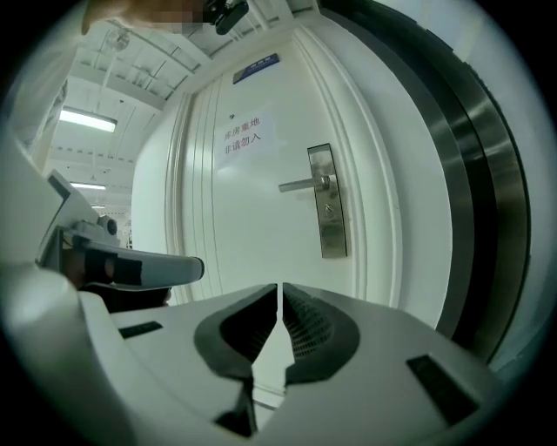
Q: What depth does the camera see the spot at (213,220) at in cm? Return JSON.
A: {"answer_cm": 54.4}
Q: What depth does the camera see the spot at (164,280) at in cm? Return JSON.
A: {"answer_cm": 8.5}
Q: What depth does the camera see the spot at (338,142) at in cm? Return JSON.
A: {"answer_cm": 31.5}
Q: What depth does the camera see the spot at (187,268) at in cm? Return JSON.
A: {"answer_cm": 10.7}
Q: What depth does the camera see the spot at (175,204) at in cm? Return JSON.
A: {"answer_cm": 64.9}
Q: What depth does the camera see the spot at (360,228) at in cm? Return JSON.
A: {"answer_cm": 28.9}
Q: In this image, is the spot at (361,257) over 62 cm away from the camera? Return JSON.
A: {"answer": false}
Q: How far does the spot at (213,220) sit from the spot at (164,280) in cm? Return JSON.
A: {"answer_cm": 49.9}
